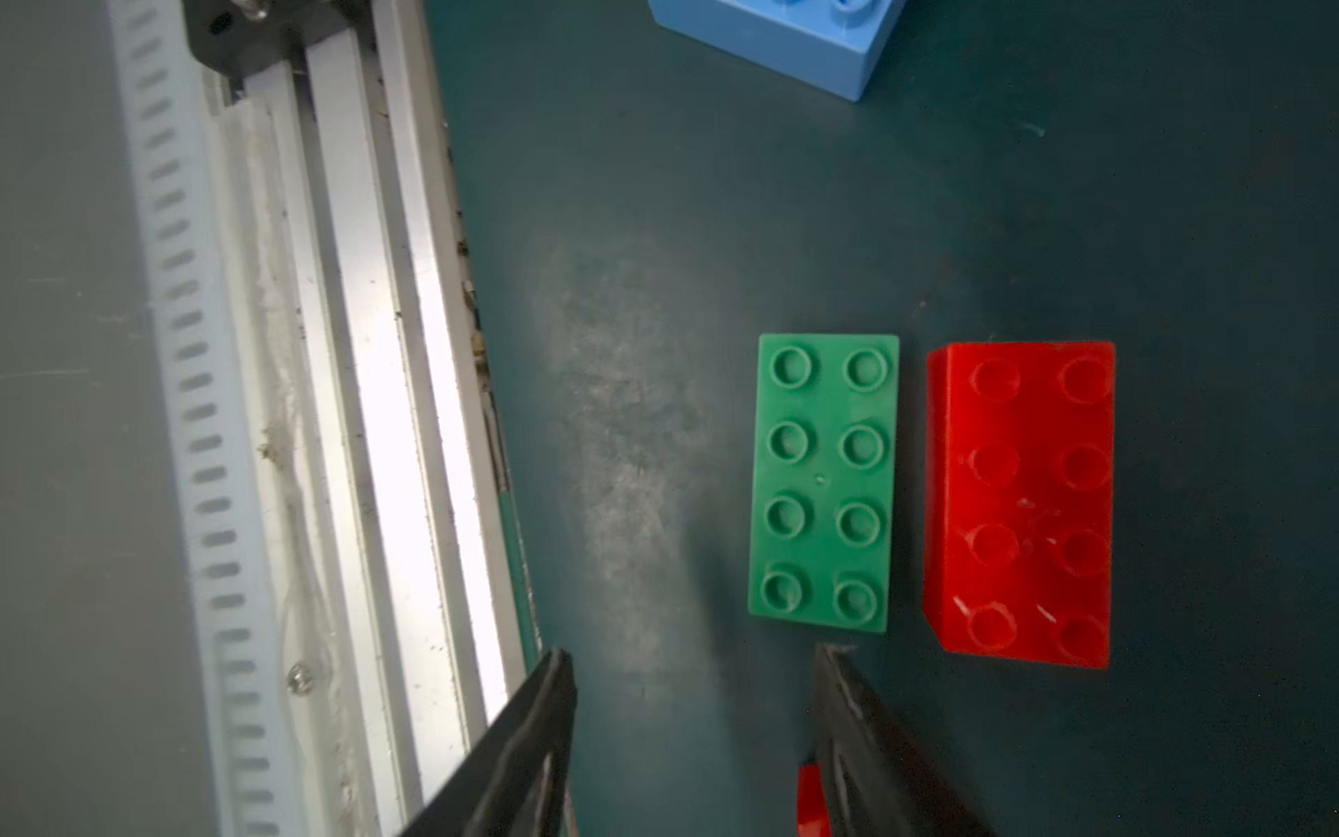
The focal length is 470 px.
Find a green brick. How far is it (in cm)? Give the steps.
Location: (823, 480)
Edges: (753, 479), (894, 485)
Apparent size = sqrt((894 - 753)^2 + (485 - 479)^2) = 141 px
Actual size ≈ 3.2 cm
Distance = focal length * actual size / apparent size = 470 * 3.2 / 141 = 10.7 cm
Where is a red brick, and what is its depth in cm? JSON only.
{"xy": [1021, 501], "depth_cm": 9.6}
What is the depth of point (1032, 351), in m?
0.10
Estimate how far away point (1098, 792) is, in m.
0.12
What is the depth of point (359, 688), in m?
0.17
